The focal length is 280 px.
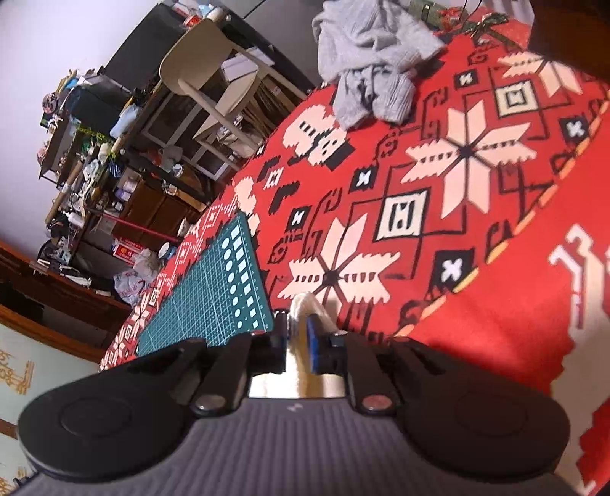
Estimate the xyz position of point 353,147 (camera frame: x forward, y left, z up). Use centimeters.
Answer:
(23.3, -5.2, 9.1)

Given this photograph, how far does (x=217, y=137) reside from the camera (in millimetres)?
1723

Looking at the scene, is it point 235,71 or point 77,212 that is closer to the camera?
point 235,71

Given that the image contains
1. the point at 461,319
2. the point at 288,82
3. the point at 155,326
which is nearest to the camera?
the point at 461,319

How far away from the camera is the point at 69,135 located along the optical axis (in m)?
1.447

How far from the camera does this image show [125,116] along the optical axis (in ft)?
3.933

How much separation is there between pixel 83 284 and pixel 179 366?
90.71 inches

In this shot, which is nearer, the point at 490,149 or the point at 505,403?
the point at 505,403

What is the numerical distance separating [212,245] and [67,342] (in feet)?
6.278

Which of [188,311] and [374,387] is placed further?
[188,311]

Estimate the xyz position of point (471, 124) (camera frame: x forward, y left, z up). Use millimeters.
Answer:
(153, -122, 87)

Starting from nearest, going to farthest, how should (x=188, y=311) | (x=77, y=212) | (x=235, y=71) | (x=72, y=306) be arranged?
(x=188, y=311) < (x=235, y=71) < (x=77, y=212) < (x=72, y=306)

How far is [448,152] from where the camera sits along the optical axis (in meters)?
0.160

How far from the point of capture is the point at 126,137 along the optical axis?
1265 millimetres

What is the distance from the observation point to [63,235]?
172.4cm

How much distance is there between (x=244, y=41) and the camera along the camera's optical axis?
119.8 centimetres

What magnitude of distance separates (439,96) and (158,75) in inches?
75.04

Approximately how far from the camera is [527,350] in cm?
8.8

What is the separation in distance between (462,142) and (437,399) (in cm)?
16.8

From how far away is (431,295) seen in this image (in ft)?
0.446

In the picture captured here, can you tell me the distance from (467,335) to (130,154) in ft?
5.473

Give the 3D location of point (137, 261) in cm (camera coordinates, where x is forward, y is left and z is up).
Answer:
(183.5, 113.7, -7.5)

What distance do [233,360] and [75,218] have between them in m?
2.187
